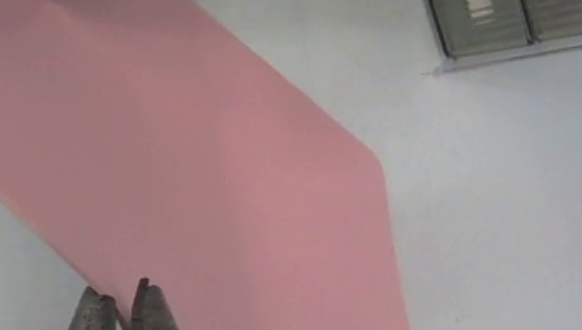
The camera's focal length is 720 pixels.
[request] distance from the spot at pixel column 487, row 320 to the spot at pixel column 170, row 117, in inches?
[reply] About 12.2 in.
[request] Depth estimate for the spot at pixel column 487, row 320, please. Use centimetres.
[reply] Maybe 49.1 cm.
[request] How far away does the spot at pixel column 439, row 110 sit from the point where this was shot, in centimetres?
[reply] 46.4 cm.
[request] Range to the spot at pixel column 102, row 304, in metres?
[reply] Close to 0.125 m.
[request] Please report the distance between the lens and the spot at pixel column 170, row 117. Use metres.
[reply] The camera is 0.259 m from the spot at pixel column 170, row 117.
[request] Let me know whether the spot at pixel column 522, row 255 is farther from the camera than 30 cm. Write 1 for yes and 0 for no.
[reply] 1
